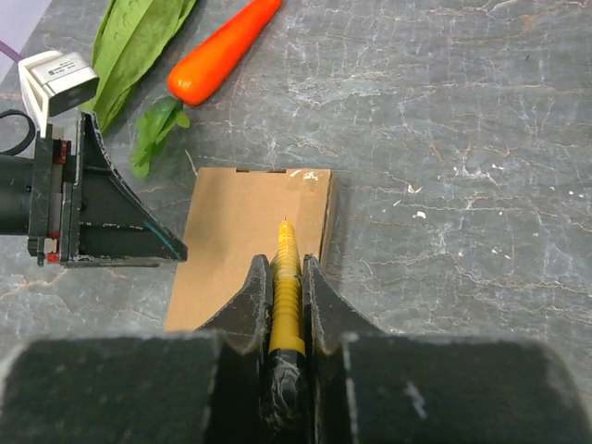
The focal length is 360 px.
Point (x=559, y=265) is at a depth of twenty-eight centimetres.
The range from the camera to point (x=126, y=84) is forty-one centimetres.
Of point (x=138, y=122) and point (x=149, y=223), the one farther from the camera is point (x=138, y=122).
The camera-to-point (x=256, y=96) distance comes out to thirty-nine centimetres.
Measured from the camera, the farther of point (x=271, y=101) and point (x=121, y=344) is point (x=271, y=101).
